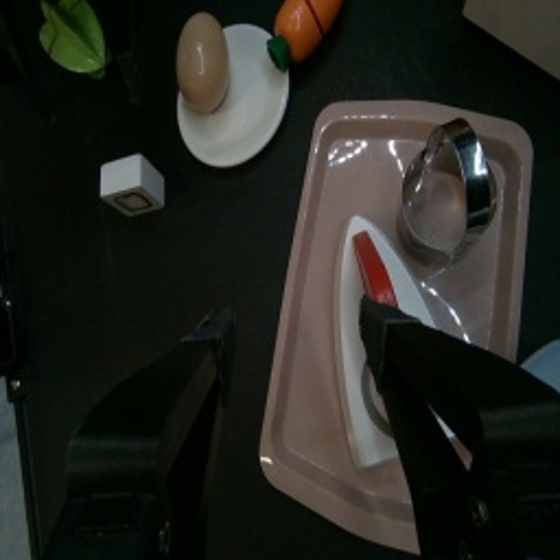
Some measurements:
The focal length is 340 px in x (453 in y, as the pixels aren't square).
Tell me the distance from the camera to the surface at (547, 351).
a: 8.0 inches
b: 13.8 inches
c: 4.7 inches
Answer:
a
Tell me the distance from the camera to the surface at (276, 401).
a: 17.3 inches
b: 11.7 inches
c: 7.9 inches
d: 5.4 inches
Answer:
b
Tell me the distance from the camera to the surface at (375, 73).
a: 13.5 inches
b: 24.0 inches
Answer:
a
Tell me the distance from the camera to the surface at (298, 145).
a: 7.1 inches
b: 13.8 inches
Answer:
b
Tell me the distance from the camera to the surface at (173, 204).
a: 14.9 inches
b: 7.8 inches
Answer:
a
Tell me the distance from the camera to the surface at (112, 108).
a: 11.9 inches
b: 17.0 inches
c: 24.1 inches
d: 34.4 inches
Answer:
b
